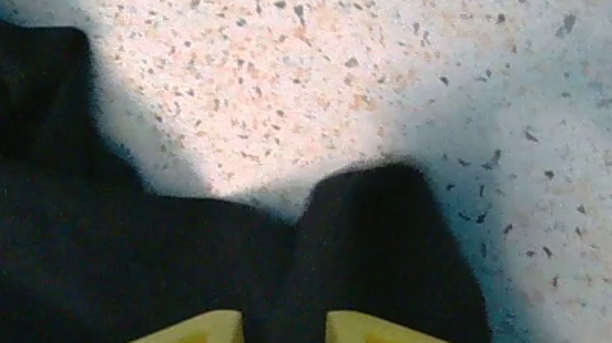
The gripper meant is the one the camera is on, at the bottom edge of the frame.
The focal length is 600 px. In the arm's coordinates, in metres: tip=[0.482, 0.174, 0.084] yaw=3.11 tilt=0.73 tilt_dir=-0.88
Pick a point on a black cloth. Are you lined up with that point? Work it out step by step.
Black cloth: at (388, 236)
Where the gripper would land if lowered straight down: (397, 282)
Error right in the image ≈ -0.003 m
Error up in the image ≈ 0.010 m
Image right, in the arm's axes = (cos(yaw), sin(yaw)) = (cos(3.11), sin(3.11)) = (-1.000, 0.032)
Image up, in the arm's axes = (-sin(yaw), cos(yaw)) = (-0.032, -1.000)
Move = error right × image right + error up × image up = -0.003 × (-1.000, 0.032) + 0.010 × (-0.032, -1.000) = (0.003, -0.010) m
Target = tip + move = (0.482, 0.174) + (0.003, -0.010) = (0.485, 0.164) m
Length of the move = √(0.003² + (-0.010)²) = 0.010 m
Lined up (within 0.02 m)? 0.010 < 0.02, so yes
